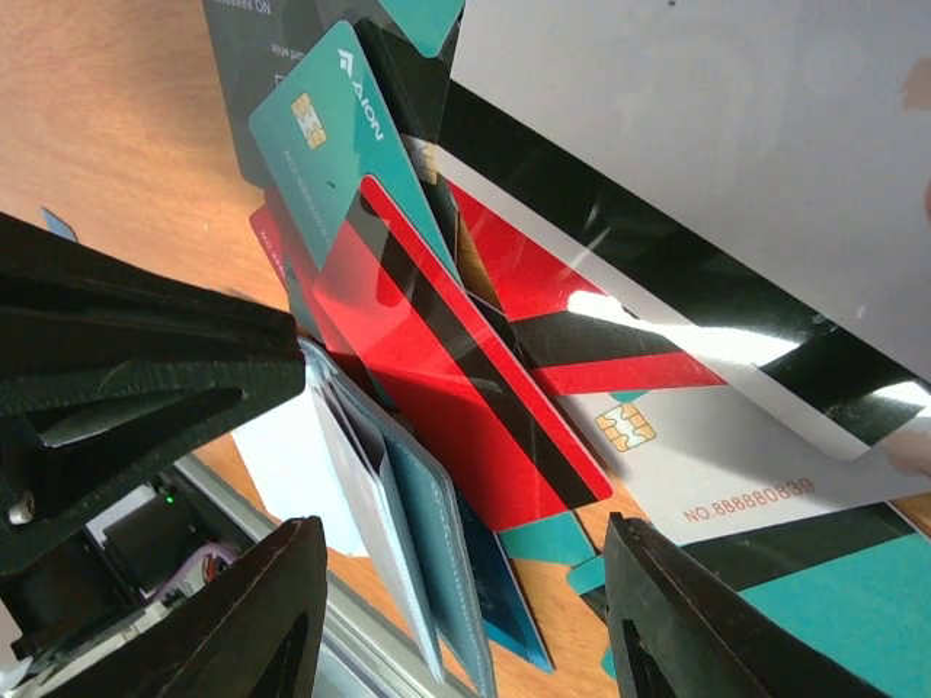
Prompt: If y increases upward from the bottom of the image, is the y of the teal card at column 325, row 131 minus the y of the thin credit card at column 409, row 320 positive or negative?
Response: positive

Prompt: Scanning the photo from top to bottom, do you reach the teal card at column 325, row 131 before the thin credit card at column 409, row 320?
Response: yes

